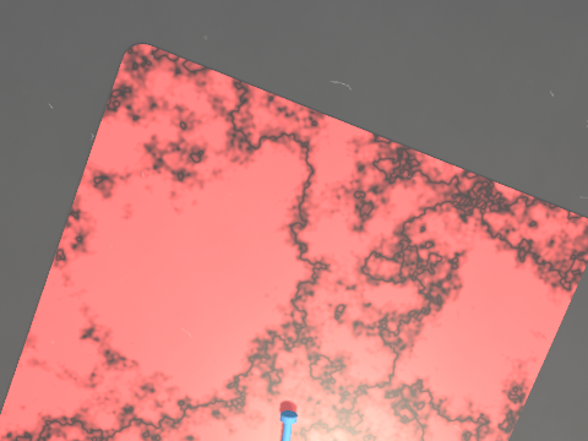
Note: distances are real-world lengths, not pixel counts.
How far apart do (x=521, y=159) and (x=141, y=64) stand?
0.683 ft

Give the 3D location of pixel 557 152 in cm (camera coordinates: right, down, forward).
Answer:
(14.4, -3.7, 35.8)

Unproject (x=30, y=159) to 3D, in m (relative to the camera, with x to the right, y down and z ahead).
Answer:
(-0.139, -0.032, 0.361)

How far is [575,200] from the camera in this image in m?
0.36

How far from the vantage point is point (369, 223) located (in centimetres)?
36.4

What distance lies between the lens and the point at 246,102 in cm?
35.5

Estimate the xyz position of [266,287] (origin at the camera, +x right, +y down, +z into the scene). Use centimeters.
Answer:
(-1.5, 3.7, 36.9)

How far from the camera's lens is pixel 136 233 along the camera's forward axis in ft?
1.20

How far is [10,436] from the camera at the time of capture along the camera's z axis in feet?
1.26

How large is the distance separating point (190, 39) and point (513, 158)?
7.22 inches

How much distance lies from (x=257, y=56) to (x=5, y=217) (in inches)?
6.26

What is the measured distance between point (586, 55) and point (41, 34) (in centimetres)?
28.6

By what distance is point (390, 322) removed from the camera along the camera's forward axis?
372mm

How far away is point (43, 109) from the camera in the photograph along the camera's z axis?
0.36 meters

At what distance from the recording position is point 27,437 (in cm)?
38.3

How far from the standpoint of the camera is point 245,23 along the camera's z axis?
35.0 centimetres
